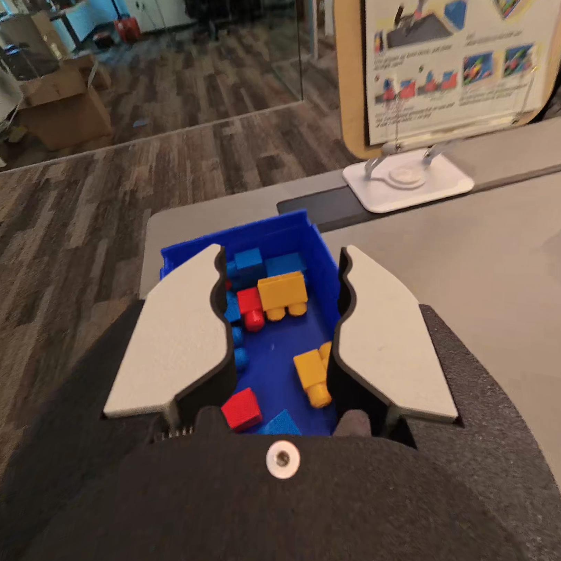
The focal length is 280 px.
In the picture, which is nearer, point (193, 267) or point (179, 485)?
point (179, 485)

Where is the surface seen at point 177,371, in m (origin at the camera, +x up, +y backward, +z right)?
(-0.022, -0.071, -0.025)

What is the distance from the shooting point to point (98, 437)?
0.06 m

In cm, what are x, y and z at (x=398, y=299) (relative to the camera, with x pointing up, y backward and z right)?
(-0.6, -9.4, 4.0)

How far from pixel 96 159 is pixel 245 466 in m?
3.02

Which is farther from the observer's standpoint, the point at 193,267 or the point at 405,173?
the point at 405,173

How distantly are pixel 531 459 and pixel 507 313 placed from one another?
1.362ft

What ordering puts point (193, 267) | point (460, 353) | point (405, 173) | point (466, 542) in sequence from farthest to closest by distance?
1. point (405, 173)
2. point (193, 267)
3. point (460, 353)
4. point (466, 542)

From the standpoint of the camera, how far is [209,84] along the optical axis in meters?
3.19

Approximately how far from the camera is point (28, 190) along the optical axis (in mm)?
2211

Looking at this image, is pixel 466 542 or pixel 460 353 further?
pixel 460 353

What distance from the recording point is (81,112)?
245.5 centimetres

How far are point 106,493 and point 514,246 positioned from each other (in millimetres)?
572

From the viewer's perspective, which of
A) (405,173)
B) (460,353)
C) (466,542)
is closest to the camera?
(466,542)

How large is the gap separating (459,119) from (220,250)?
0.47 m

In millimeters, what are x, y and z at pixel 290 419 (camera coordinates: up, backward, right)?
(-147, -308, 12)

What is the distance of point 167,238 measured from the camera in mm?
550

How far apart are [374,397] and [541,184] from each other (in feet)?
2.27

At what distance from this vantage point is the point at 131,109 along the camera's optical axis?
3.03m

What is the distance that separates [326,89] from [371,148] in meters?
2.89

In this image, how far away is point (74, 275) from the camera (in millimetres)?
1561

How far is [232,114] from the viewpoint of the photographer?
8.504 feet

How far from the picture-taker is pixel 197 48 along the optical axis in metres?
4.29
